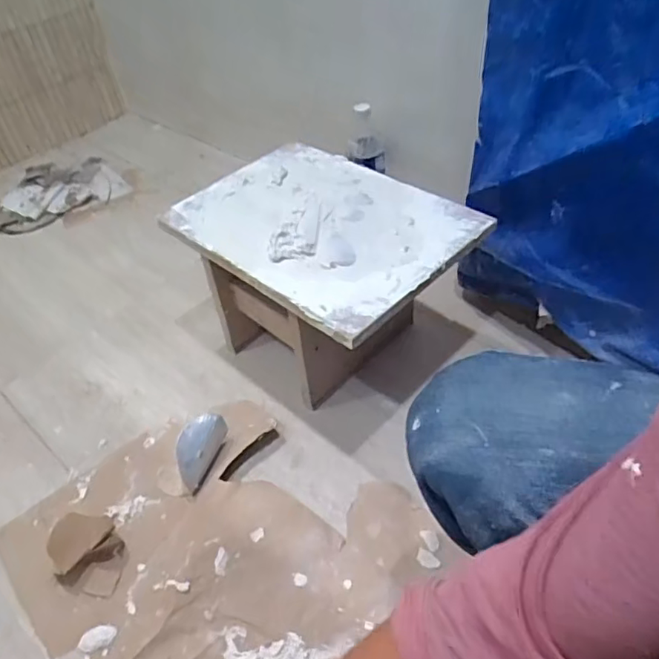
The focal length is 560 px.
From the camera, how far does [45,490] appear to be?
0.831 meters

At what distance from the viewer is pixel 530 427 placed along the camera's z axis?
1.240ft

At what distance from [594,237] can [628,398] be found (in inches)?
15.13

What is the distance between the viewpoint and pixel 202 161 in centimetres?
153.8

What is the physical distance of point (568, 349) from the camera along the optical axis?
899 millimetres

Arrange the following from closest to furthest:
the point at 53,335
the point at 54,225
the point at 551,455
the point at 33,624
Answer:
the point at 551,455
the point at 33,624
the point at 53,335
the point at 54,225

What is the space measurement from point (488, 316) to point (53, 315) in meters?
0.839

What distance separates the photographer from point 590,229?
71.2 centimetres

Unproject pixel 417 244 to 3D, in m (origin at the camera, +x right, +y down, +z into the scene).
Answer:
(0.113, -0.110, 0.726)

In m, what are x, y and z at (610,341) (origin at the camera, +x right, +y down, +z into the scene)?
(0.397, 0.016, 0.800)

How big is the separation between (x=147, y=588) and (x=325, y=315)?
0.402m

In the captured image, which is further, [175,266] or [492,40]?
[175,266]

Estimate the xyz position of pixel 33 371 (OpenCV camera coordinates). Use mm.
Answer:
(-533, 75, 1004)

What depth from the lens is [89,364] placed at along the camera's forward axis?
1006 mm

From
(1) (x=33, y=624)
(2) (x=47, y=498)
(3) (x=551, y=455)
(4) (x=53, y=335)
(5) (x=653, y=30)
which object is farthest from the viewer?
(4) (x=53, y=335)

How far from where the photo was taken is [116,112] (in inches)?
69.98

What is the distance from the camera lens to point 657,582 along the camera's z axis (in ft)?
0.804

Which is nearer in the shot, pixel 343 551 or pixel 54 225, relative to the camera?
pixel 343 551

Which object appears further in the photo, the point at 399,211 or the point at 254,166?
the point at 254,166

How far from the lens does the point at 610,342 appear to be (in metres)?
0.800

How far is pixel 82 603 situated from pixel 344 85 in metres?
0.882

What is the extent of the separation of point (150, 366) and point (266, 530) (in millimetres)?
407

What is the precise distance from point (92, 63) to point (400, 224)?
4.396ft
